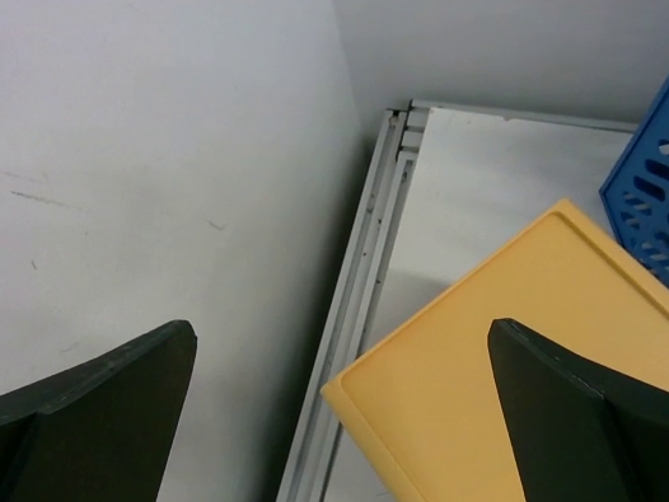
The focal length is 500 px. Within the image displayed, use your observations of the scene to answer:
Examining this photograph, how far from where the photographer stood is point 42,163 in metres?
0.252

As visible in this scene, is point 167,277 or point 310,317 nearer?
point 167,277

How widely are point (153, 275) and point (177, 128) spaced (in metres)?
0.101

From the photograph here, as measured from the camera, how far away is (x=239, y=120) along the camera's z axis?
41.8cm

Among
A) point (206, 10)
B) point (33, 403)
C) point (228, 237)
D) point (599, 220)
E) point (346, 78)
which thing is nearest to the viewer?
point (33, 403)

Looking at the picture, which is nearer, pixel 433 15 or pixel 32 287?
pixel 32 287

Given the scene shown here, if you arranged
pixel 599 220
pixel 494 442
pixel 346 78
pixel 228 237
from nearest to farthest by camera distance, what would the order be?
pixel 494 442 → pixel 228 237 → pixel 599 220 → pixel 346 78

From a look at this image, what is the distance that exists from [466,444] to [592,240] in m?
0.134

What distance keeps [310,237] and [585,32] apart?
0.365m

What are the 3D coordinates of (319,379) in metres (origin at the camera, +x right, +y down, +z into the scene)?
(-0.016, 0.141, 0.542)

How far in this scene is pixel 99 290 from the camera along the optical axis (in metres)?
0.302

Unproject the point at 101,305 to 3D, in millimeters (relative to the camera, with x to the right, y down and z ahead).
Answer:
(-141, 33, 305)

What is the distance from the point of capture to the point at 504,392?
0.134 metres

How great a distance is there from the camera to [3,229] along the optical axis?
0.781ft

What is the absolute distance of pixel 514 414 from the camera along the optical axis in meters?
0.125

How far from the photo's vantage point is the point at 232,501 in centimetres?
50.7

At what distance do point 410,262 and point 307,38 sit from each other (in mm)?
251

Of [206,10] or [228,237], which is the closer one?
[206,10]

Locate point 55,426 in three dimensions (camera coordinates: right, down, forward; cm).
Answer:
(-4.7, 3.0, 8.4)

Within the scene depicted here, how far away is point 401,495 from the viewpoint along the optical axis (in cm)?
24.5

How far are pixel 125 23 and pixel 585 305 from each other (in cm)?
30.2

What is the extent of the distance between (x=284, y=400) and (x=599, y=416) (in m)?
0.549

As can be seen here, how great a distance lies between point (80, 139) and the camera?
0.895 ft
